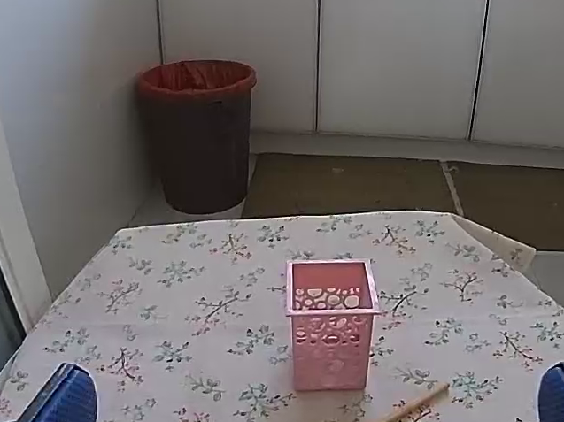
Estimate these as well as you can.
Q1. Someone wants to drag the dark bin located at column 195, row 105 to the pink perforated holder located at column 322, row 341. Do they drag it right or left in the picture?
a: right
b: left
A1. a

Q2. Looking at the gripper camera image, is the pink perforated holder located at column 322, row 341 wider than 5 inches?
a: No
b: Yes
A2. a

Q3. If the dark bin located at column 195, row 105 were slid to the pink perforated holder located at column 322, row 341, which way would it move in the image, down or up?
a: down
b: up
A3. a

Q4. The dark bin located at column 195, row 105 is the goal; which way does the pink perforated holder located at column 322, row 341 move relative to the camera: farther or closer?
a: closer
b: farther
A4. b

